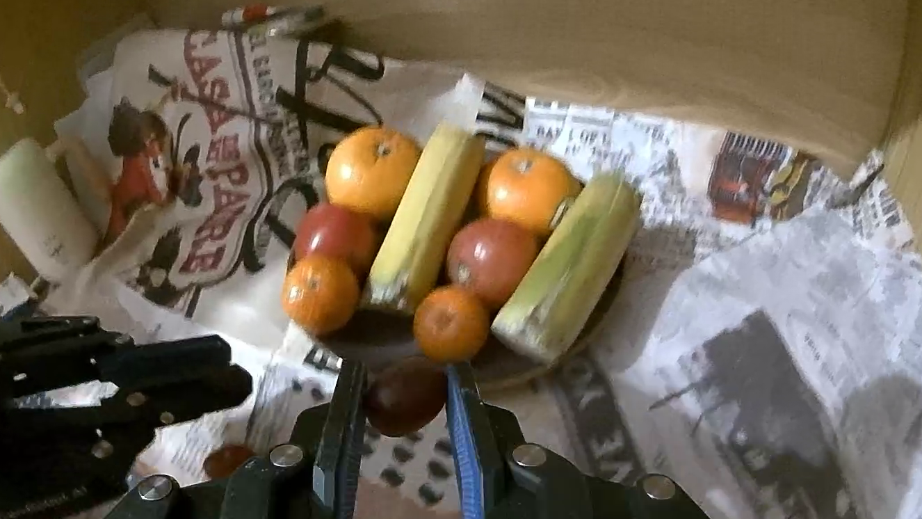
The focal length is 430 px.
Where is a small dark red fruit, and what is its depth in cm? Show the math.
Pixel: (404, 398)
Endpoints: (395, 366), (419, 430)
Apparent span = sqrt((419 - 395)**2 + (430 - 366)**2) = 68 px
Physical span ~ 1.9 cm
Depth = focal length * physical span / apparent span = 430 * 1.9 / 68 = 12.0 cm
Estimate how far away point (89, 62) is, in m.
0.357
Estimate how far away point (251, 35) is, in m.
0.269
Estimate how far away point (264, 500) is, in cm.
6.4
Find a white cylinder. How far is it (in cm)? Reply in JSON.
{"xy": [39, 209], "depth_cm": 30.3}
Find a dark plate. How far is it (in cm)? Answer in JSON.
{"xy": [377, 337], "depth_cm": 21.2}
